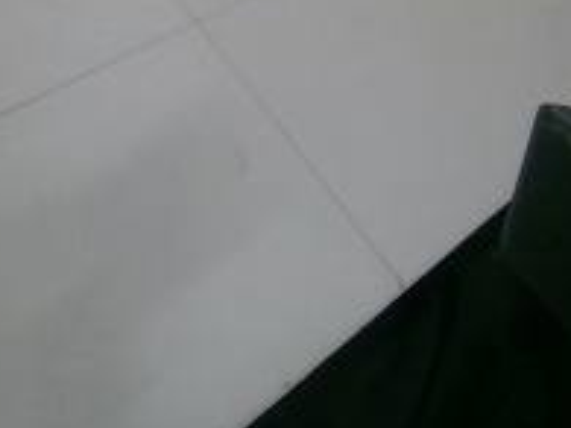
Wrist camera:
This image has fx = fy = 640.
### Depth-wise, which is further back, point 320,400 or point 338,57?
Point 338,57.

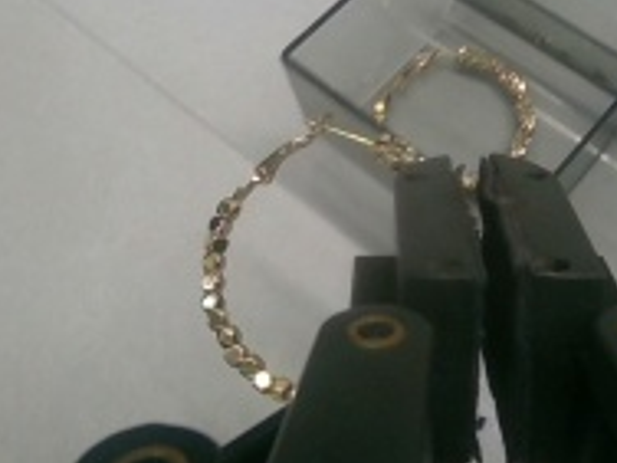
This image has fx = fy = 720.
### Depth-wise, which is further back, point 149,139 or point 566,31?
Point 149,139.

